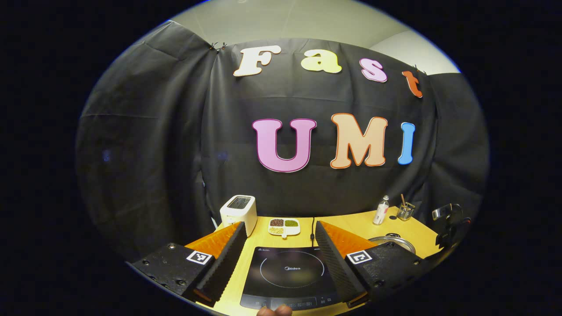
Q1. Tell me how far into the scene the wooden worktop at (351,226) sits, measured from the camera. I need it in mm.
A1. 583

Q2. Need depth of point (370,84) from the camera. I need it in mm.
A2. 573

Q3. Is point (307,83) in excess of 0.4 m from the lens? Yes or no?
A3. yes

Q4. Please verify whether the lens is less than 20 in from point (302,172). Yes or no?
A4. no

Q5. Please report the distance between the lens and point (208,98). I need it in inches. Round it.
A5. 27

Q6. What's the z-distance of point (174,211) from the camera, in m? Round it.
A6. 0.50

